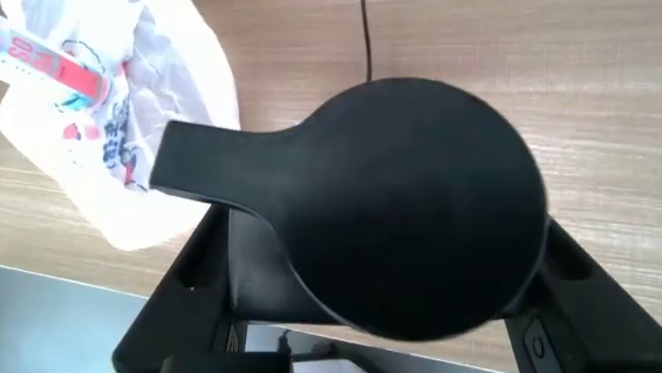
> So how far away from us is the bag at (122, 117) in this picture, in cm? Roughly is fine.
52 cm
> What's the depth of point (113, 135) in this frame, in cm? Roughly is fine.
51 cm
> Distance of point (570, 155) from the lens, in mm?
360 mm
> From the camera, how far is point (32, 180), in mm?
541 mm
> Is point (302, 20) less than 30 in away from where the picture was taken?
yes
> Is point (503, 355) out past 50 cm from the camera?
no
